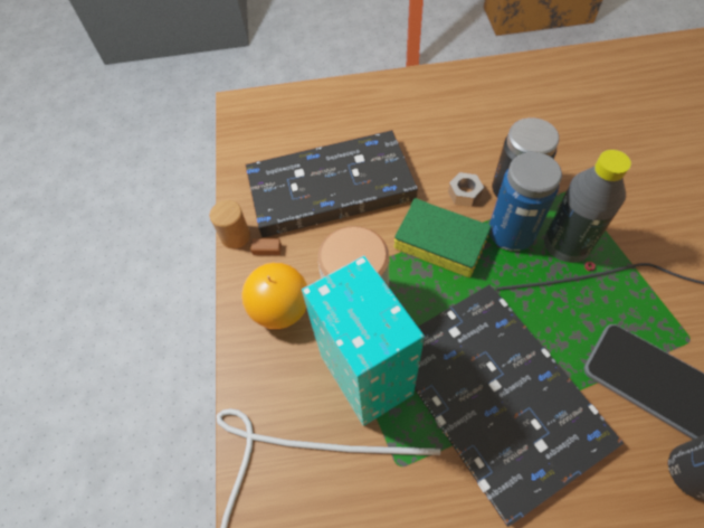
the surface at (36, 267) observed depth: 66.5 inches.
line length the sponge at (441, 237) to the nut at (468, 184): 4.3 inches.
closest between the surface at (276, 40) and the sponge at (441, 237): The sponge at (441, 237).
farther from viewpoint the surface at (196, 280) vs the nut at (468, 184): The surface at (196, 280).
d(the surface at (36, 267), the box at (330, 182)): 56.3 inches.
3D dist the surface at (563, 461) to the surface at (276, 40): 84.1 inches.
